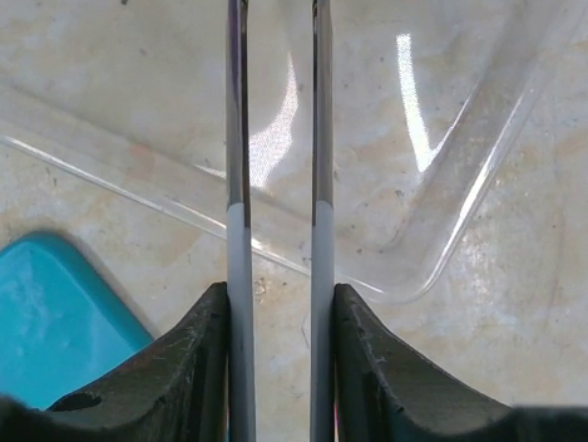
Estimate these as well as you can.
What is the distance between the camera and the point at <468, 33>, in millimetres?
Looks like 222 millimetres.
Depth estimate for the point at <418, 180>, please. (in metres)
Maybe 0.239 metres.
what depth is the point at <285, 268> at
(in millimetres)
I'd estimate 254 millimetres.
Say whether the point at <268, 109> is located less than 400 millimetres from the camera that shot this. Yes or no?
Yes
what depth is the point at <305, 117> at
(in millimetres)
Looks like 235 millimetres.
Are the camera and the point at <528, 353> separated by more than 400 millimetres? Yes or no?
No
